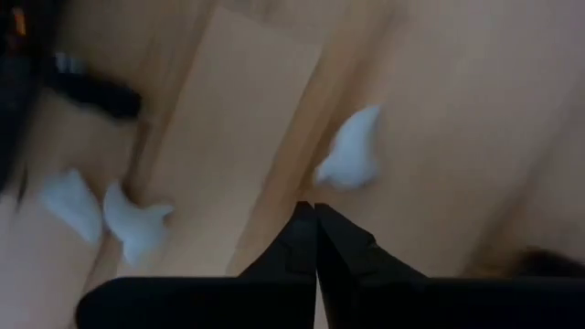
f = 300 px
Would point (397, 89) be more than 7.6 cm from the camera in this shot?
yes
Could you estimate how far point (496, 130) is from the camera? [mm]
109 mm
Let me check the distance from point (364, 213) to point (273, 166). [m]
0.040 m
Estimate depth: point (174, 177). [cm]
11.7 cm
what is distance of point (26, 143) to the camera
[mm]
115 mm
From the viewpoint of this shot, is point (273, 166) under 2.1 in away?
no
